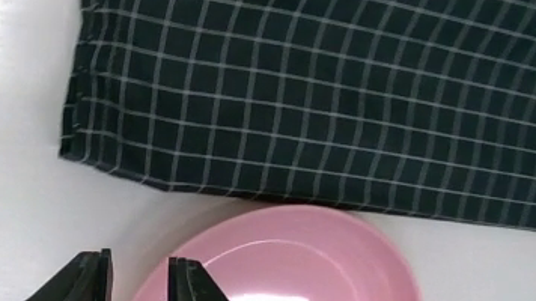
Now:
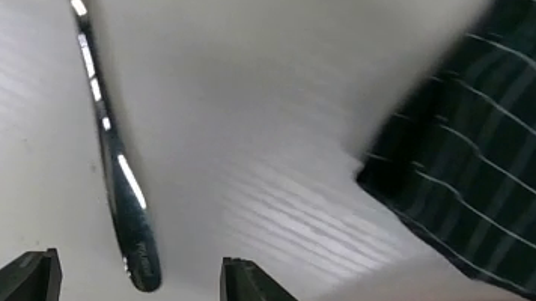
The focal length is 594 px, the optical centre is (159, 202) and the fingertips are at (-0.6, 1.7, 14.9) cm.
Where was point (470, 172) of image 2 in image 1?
[120, 121]
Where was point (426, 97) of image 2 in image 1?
[72, 87]
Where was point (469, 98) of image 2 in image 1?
[98, 79]
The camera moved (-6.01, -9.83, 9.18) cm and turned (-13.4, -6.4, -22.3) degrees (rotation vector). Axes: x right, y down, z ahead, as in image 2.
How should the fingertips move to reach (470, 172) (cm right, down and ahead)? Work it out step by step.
Same point in image 1: (120, 121)
Lens distortion: small
Without the rotation = (120, 121) rotated by (13.4, 6.4, 22.3) degrees = (249, -21)
Parallax in x = 249 - 470 = -221 px
Pixels from centre = 249 - 159 = 90 px
Depth = (focal length × move right - pixels from centre × move ahead) / parallax = (594 × (-6.01) - 90 × 9.18) / (-221) = (-3569.94 - 826.2) / (-221) = -4396.14 / (-221) = 19.9 cm
Right of the camera = (x - centre x) × depth / focal length = (470 - 159) × 19.9 / 594 = 10.4 cm
Down from the camera = (y - centre y) × depth / focal length = (172 - 202) × 19.9 / 594 = -1.0 cm
From the fingertips = (right, down, depth) - fingertips = (10.4, -1.0, 19.9) - (-0.6, 1.7, 14.9) = (11.0, -2.7, 5.0) cm
Between the fingers? no
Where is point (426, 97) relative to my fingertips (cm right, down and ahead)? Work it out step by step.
Same point in image 1: (72, 87)
Lens distortion: small
Without the rotation = (72, 87) rotated by (13.4, 6.4, 22.3) degrees = (215, -76)
Parallax in x = 215 - 426 = -211 px
Pixels from centre = 215 - 159 = 56 px
Depth = (focal length × move right - pixels from centre × move ahead) / parallax = (594 × (-6.01) - 56 × 9.18) / (-211) = (-3569.94 - 514.08) / (-211) = -4084.02 / (-211) = 19.4 cm
Right of the camera ≈ 8.8 cm
Down from the camera ≈ -3.5 cm
From the fingertips = (right, down, depth) - fingertips = (8.8, -3.5, 19.4) - (-0.6, 1.7, 14.9) = (9.4, -5.2, 4.5) cm
Between the fingers? no
